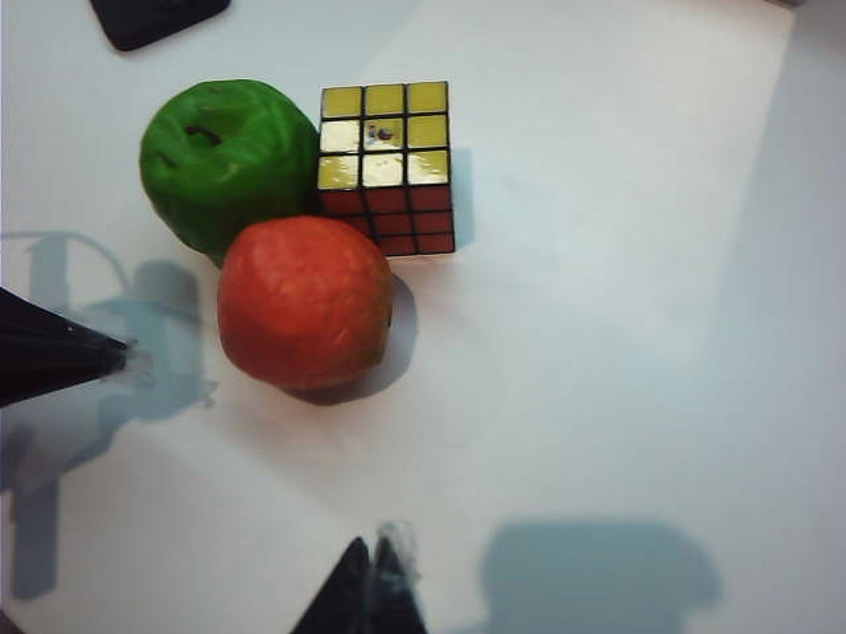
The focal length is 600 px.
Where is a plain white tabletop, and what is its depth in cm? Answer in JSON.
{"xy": [608, 344], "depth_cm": 27.6}
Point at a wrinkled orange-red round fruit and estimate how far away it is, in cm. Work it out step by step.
Location: (304, 301)
Edge pixels: (217, 297), (392, 311)
Span in the image = √((392 − 217)² + (311 − 297)²) = 176 px
Real span ≈ 6.7 cm
Depth = focal length × real span / span in the image = 600 × 6.7 / 176 = 22.8 cm
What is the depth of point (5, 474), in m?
0.270
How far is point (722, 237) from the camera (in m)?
0.293
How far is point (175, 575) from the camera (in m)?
0.249
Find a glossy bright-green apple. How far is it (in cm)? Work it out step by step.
Location: (225, 161)
Edge pixels: (150, 203), (310, 120)
Span in the image = √((310 − 150)² + (203 − 120)²) = 180 px
Real span ≈ 7.6 cm
Depth = focal length × real span / span in the image = 600 × 7.6 / 180 = 25.3 cm
